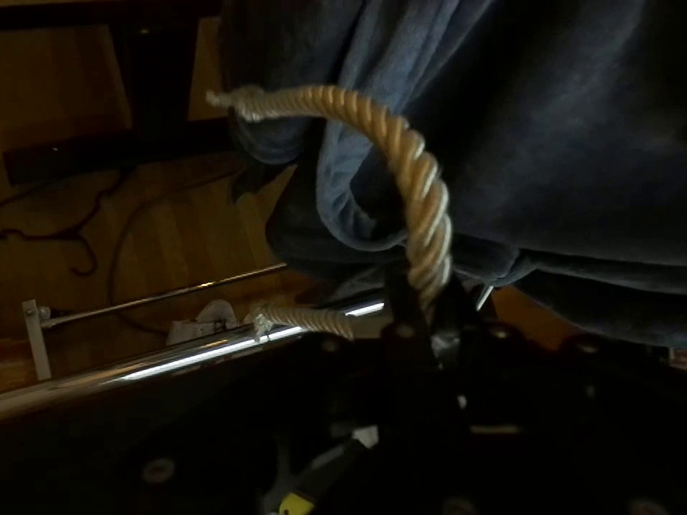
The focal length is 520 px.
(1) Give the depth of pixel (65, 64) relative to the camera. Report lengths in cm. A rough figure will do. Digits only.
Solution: 129
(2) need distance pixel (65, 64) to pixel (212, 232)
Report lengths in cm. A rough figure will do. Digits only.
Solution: 55
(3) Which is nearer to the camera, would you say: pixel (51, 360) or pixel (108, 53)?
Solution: pixel (51, 360)
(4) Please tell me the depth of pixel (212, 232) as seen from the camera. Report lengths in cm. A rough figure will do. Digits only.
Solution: 135
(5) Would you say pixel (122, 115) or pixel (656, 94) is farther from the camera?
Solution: pixel (122, 115)
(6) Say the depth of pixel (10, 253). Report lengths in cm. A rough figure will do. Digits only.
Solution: 118
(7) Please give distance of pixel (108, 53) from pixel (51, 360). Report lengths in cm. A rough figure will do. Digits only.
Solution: 78
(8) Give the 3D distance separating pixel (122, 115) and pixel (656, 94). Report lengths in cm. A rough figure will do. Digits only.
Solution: 133
